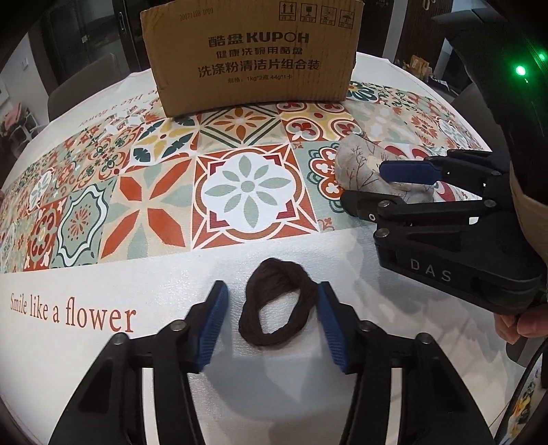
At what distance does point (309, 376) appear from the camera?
0.101 meters

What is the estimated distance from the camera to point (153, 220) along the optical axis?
0.148m

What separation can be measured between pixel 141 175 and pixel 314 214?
167 millimetres

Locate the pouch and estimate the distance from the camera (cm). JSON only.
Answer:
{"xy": [356, 161], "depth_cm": 15.1}

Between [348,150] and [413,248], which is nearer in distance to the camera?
[413,248]

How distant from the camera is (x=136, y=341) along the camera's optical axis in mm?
68

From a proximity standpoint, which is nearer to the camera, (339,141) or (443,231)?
(443,231)

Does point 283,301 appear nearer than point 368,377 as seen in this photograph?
No

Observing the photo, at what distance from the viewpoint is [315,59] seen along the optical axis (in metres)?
0.171

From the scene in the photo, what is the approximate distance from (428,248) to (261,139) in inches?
6.83

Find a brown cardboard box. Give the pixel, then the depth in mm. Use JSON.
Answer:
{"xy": [253, 62], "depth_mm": 169}

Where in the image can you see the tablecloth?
(63, 362)

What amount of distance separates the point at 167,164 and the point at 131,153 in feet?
0.228

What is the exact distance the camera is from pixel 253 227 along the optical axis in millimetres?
145

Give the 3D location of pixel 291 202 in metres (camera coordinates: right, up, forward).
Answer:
(0.015, 0.023, 0.156)

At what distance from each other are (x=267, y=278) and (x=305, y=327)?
0.124 feet

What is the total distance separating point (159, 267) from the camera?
0.131m

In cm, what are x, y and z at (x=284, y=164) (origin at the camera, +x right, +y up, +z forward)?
(1.1, 5.9, 17.5)

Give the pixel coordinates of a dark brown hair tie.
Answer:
(278, 271)

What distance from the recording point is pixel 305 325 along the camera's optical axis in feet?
0.381

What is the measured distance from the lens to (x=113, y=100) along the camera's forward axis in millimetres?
298
